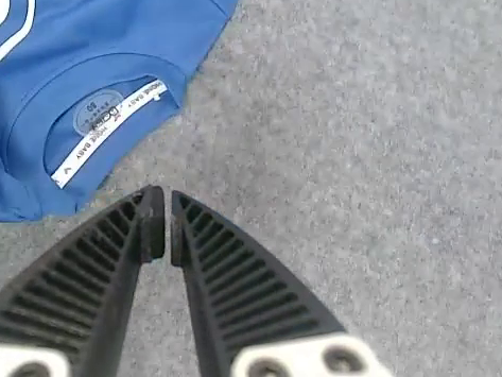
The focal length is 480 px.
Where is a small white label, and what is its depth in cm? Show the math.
Pixel: (150, 92)
Opposite edges: (53, 179), (160, 80)
Apparent size = √((160 - 53)² + (179 - 80)²) = 146 px
Real size ≈ 9.4 cm
Distance from the camera = focal length · real size / apparent size = 480 · 9.4 / 146 = 30.9 cm
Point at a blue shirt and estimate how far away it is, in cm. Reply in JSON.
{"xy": [40, 7], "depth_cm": 29.7}
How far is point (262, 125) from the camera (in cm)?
35.7
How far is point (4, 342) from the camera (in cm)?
7.7
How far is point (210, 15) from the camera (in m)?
0.344
